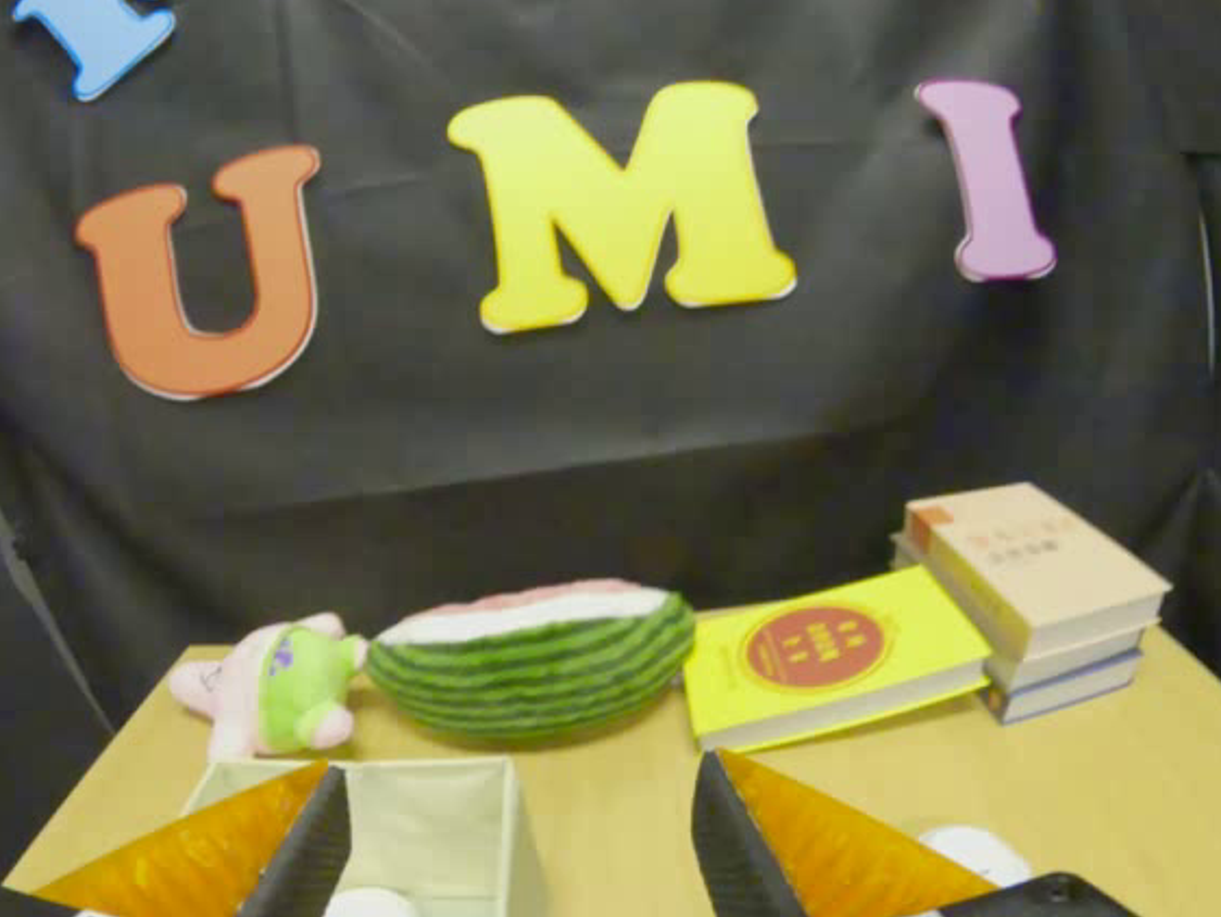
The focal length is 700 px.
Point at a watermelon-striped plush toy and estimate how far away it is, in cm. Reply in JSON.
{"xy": [515, 666], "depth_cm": 54.3}
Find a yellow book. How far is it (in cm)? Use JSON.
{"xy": [807, 666], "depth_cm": 57.1}
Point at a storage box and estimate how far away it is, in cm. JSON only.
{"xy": [439, 846], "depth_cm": 38.7}
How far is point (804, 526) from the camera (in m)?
0.77
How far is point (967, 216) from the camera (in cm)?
63.6
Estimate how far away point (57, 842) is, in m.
0.46
